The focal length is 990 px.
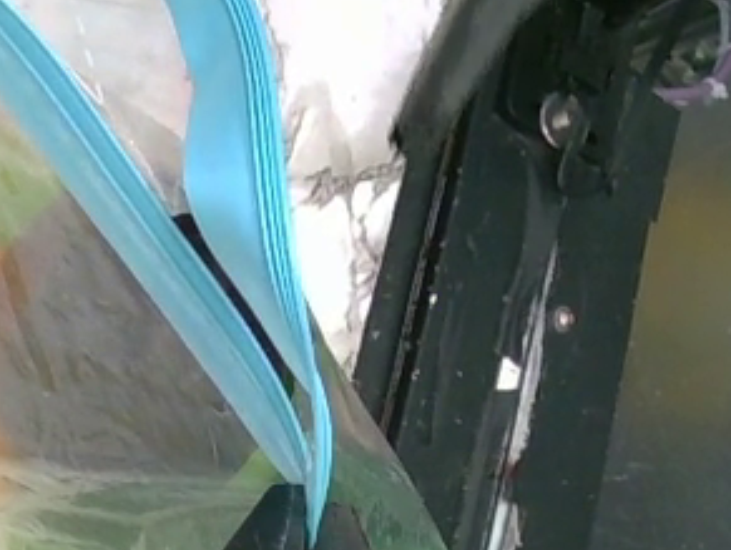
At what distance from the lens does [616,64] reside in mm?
520

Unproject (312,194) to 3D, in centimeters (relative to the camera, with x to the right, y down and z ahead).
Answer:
(-2.3, -3.3, 42.9)

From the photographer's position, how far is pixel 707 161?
56.1 centimetres

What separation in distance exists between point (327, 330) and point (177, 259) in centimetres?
30.0

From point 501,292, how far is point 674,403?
12.9cm

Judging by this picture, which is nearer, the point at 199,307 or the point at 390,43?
the point at 199,307

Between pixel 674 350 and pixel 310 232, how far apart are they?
225 millimetres

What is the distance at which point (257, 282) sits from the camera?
0.124 metres

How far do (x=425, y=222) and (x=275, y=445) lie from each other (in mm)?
334

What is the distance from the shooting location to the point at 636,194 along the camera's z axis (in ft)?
1.735

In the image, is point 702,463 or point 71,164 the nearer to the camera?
point 71,164

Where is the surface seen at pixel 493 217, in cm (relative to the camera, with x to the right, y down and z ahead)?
(6.1, -2.6, 47.9)

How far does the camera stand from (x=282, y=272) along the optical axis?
0.402ft

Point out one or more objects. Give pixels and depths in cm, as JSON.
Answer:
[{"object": "zipper", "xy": [234, 169], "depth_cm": 12.3}]

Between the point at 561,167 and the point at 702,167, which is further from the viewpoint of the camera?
the point at 702,167

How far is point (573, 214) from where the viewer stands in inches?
19.89

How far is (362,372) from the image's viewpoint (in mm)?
433

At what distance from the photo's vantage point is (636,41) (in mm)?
529
